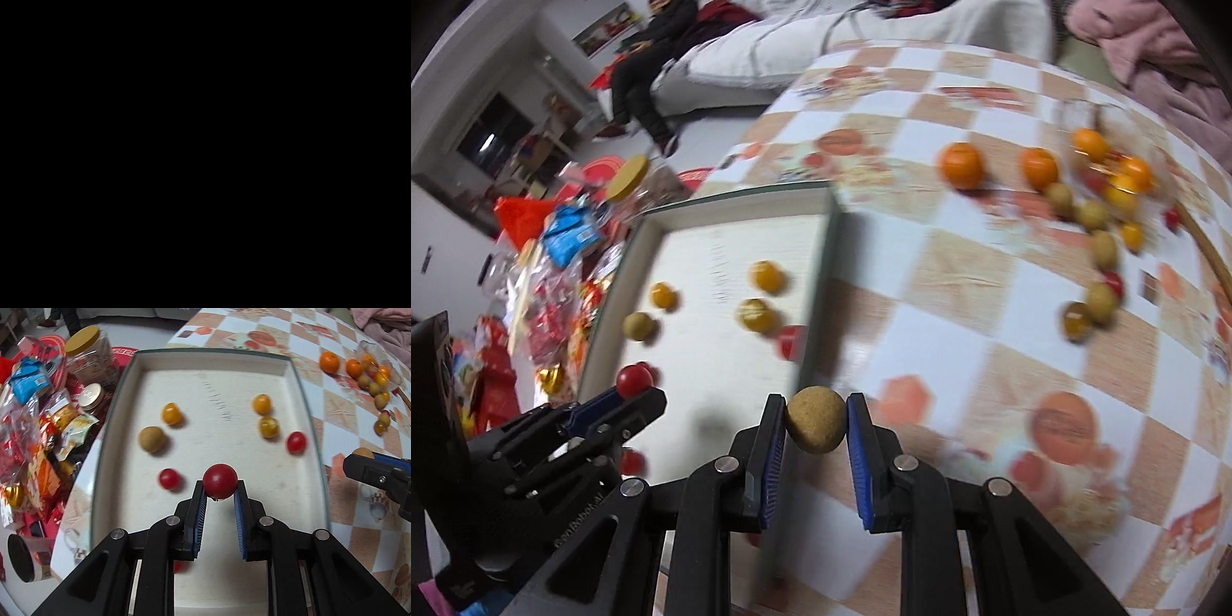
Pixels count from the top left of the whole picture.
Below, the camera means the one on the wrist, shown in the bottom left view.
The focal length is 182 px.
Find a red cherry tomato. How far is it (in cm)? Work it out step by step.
Pixel: (220, 481)
Edges: (216, 464), (224, 499)
Size in the image = sqrt((224 - 216)**2 + (499 - 464)**2) = 36 px
Real size ~ 2.2 cm
Distance = focal length * real size / size in the image = 182 * 2.2 / 36 = 11.1 cm
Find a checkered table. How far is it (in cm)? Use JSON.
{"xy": [349, 414], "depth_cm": 22.5}
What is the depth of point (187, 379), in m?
0.221
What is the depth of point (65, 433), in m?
0.293
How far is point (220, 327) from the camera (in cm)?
28.6
